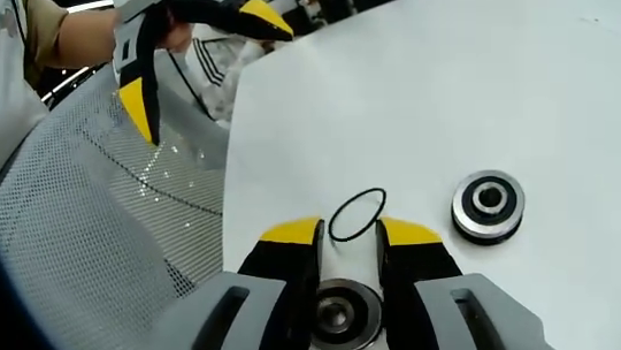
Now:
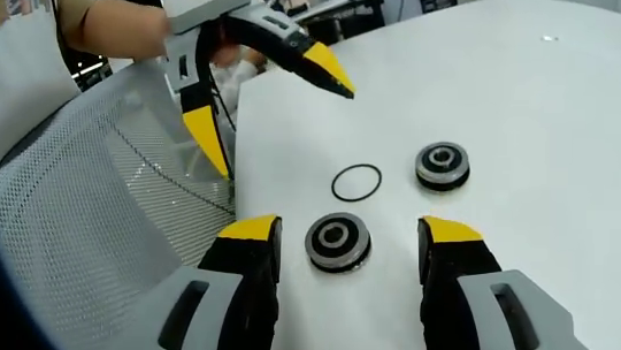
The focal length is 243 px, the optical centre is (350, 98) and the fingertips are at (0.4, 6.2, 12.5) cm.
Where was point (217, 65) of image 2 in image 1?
[172, 49]
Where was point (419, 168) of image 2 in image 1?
[455, 209]
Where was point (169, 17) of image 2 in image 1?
[117, 8]
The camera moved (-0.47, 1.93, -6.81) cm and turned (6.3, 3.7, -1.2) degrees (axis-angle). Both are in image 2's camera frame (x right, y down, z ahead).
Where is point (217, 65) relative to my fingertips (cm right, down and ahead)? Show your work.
In image 1: (172, 49)
Lens distortion: too large to triangulate
Depth by eye ≈ 22.0 cm
Right of the camera ≈ -13.5 cm
Down from the camera ≈ -3.4 cm
From the fingertips = (right, down, depth) - fingertips = (-13.5, -3.4, 22.0) - (0.4, 6.2, 12.5) = (-13.9, -9.6, 9.5) cm
Between the fingers? no
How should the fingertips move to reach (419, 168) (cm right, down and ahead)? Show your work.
In image 1: (455, 209)
Lens distortion: too large to triangulate
Depth by eye ≈ 17.2 cm
Right of the camera ≈ 5.2 cm
Down from the camera ≈ 5.3 cm
From the fingertips = (right, down, depth) - fingertips = (5.2, 5.3, 17.2) - (0.4, 6.2, 12.5) = (4.8, -0.9, 4.7) cm
Between the fingers? no
